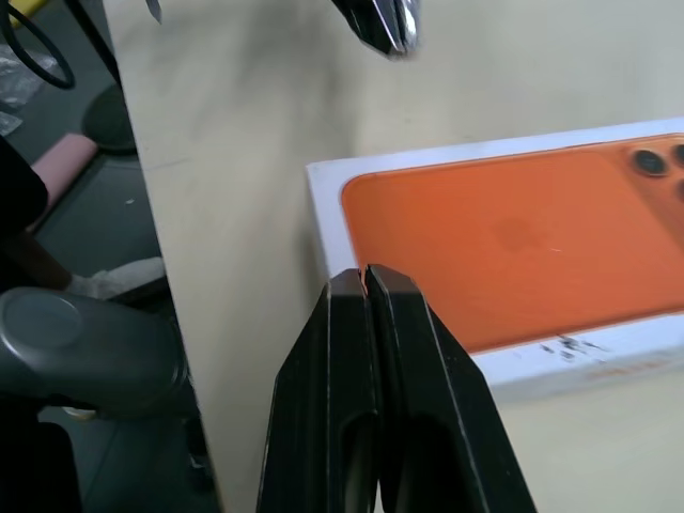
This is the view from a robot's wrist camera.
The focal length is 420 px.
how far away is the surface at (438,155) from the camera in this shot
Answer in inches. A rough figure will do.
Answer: 7 in.
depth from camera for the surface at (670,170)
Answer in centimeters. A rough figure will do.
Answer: 17 cm.
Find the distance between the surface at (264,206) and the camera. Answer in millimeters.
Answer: 206 mm.
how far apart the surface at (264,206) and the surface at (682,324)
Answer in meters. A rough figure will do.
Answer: 0.17 m.
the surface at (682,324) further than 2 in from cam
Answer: Yes.
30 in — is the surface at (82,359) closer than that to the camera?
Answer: Yes.
